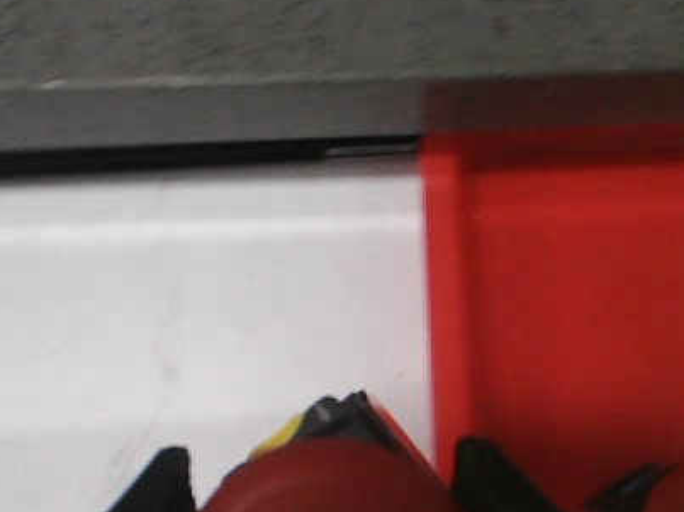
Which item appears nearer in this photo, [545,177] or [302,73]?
[302,73]

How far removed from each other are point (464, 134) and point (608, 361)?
0.344 feet

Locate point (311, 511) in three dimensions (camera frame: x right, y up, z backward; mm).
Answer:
(-3, -29, -93)

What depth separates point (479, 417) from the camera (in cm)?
31.5

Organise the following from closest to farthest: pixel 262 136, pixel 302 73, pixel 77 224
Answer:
pixel 302 73, pixel 262 136, pixel 77 224

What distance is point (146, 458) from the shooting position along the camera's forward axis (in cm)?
32.1

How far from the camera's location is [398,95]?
27.5cm

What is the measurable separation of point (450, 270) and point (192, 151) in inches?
4.98

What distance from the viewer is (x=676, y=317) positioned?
0.332 metres

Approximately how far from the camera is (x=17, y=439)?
0.323 metres

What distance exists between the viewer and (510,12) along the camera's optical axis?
10.75 inches

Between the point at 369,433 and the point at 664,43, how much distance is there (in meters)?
0.193

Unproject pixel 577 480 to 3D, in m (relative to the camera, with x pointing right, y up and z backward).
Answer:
(0.088, -0.084, -0.313)

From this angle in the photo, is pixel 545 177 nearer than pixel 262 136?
No

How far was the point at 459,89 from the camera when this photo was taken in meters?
0.273

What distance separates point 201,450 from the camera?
0.322 m

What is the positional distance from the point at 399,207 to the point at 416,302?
1.65 inches

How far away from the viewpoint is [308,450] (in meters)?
0.099

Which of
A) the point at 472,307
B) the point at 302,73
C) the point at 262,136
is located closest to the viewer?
the point at 302,73

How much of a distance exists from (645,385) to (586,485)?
0.149 ft

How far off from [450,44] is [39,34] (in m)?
0.132

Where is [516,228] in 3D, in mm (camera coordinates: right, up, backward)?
(72, 11, -347)

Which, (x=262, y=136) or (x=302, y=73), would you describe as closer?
(x=302, y=73)
